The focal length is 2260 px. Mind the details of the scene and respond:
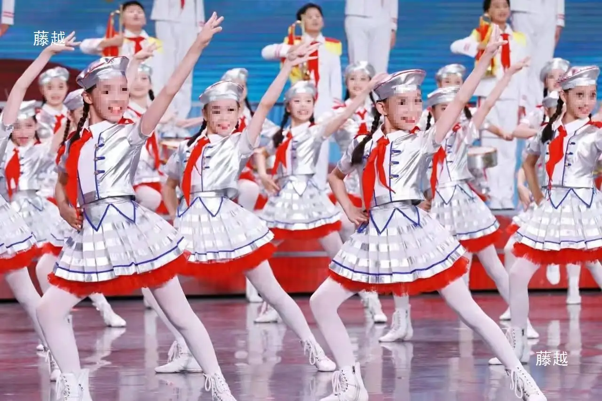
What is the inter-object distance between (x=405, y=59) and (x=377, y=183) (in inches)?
408

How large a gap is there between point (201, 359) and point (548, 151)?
115 inches

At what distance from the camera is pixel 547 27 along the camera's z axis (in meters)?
19.3

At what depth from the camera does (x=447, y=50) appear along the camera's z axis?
63.6ft

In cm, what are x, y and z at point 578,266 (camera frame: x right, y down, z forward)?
(207, 49, 1683)

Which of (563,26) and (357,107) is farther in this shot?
(563,26)

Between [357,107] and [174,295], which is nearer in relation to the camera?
[174,295]

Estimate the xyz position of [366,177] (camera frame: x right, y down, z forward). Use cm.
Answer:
(27, -9, 923)

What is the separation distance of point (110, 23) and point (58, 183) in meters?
8.71

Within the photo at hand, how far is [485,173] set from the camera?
15945 mm

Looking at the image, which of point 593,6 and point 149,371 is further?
point 593,6

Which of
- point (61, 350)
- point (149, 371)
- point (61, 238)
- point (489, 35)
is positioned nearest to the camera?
point (61, 350)

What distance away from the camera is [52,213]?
14.3 meters

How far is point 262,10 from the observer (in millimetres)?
19141

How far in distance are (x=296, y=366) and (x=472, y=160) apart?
4.20 meters

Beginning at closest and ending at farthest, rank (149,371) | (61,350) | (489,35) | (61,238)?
(61,350) < (149,371) < (61,238) < (489,35)

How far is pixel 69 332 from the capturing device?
8.56 m

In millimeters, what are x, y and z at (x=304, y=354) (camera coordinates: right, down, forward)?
(18, 779, 11461)

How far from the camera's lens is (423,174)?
9.34m

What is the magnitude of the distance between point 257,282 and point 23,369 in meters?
1.41

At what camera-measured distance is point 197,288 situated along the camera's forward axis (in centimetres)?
1800

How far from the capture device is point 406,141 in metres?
9.12

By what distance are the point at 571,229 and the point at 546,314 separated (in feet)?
15.9
